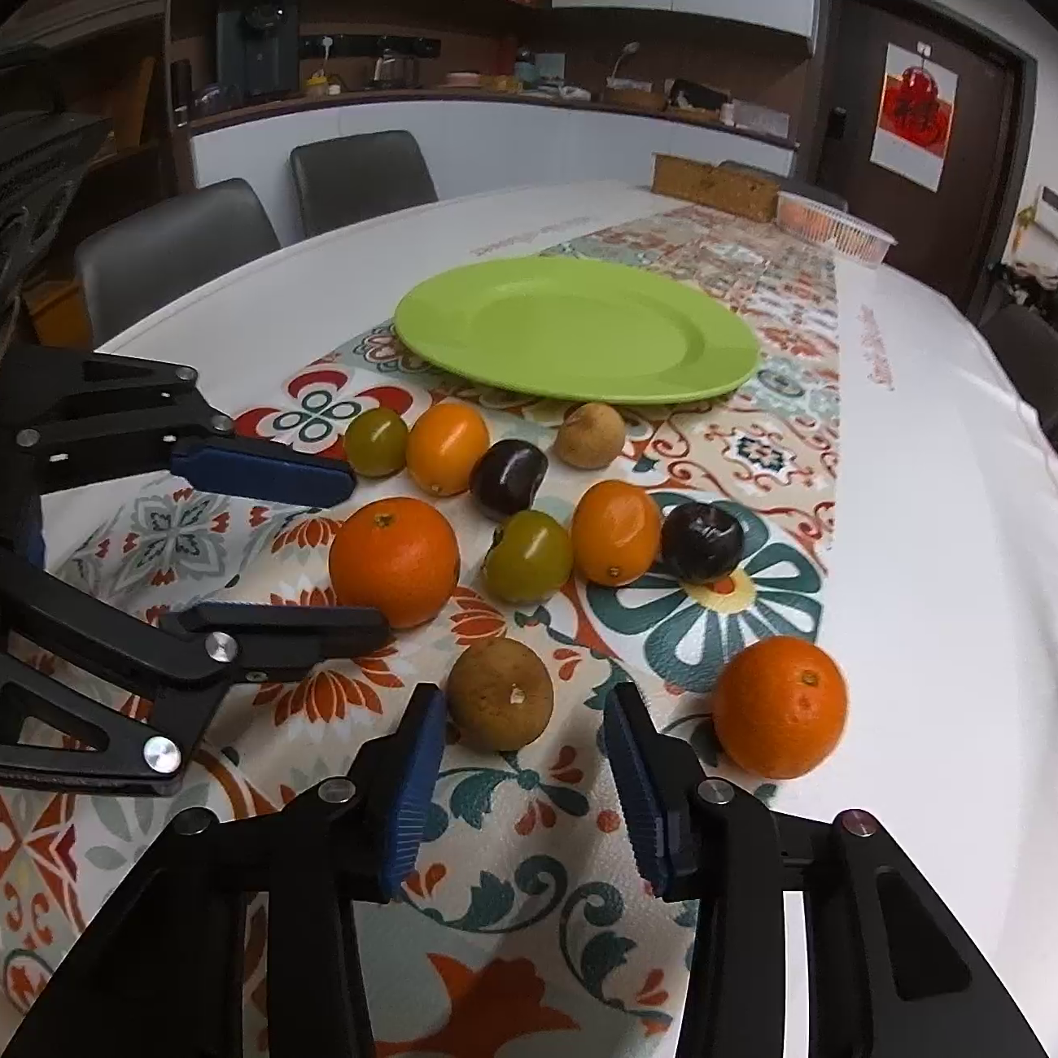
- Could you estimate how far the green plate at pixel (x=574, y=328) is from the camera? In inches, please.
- 11.2 inches
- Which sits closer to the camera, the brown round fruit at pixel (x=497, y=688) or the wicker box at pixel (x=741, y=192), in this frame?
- the brown round fruit
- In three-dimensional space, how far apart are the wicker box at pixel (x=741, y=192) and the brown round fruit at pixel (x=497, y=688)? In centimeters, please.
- 106.3 centimeters
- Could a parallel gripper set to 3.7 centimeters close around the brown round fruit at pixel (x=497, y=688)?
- yep
